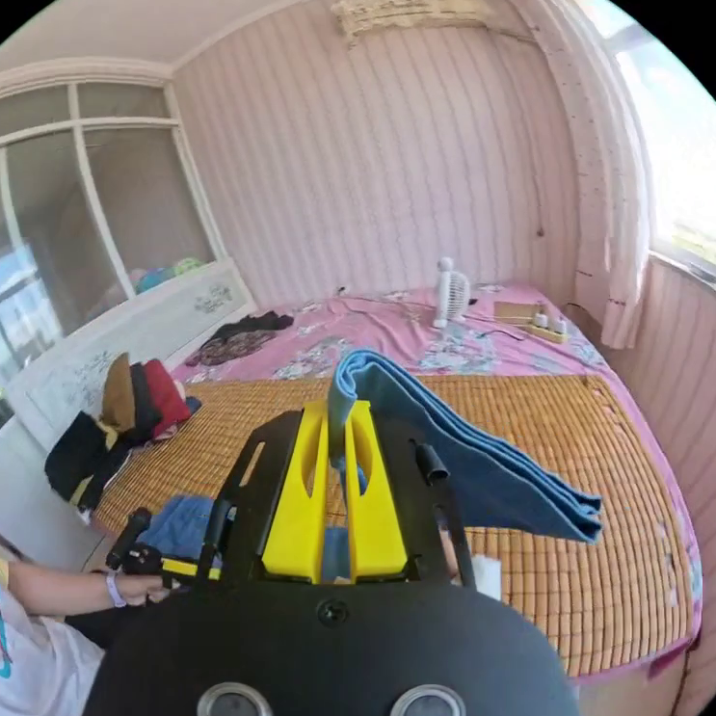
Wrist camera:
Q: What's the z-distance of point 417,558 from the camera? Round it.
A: 5 centimeters
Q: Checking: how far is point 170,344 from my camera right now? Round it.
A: 151 centimeters
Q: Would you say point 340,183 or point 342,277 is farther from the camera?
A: Point 342,277
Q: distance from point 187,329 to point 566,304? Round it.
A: 277 centimeters
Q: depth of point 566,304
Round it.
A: 173 centimeters
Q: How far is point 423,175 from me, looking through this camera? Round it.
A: 160 centimeters
